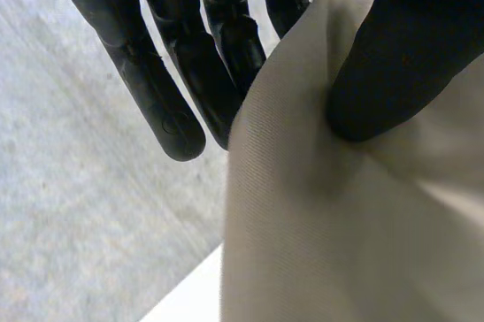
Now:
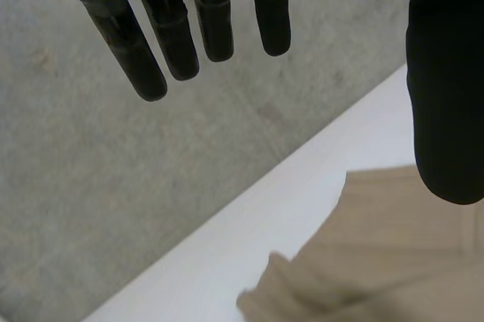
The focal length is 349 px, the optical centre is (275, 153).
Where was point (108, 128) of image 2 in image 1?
[13, 251]
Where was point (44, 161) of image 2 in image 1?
out of view
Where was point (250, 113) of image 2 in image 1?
[169, 217]
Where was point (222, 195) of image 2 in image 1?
[142, 304]
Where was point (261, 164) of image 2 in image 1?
[182, 267]
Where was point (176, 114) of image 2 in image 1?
[91, 227]
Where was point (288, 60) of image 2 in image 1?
[204, 163]
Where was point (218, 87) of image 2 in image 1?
[136, 195]
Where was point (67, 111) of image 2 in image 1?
out of view
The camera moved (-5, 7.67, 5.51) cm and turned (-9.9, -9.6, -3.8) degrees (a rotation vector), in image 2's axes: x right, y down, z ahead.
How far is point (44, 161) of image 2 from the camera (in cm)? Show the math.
Same point in image 1: out of view, so can't triangulate
Depth ≈ 58.8 cm
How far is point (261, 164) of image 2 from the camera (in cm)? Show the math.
Same point in image 1: (182, 267)
Lens distortion: small
Without the rotation = (182, 267) rotated by (9.9, 9.6, 3.8) degrees = (240, 197)
Disparity in y = 197 - 164 = 33 px
Pixels from centre = 197 - 153 = 44 px
Depth = (focal length × move down - pixels from centre × move ahead) / disparity = (349 × 7.67 - 44 × 5.51) / 33 = (2676.83 - 242.44) / 33 = 2434.39 / 33 = 73.8 cm
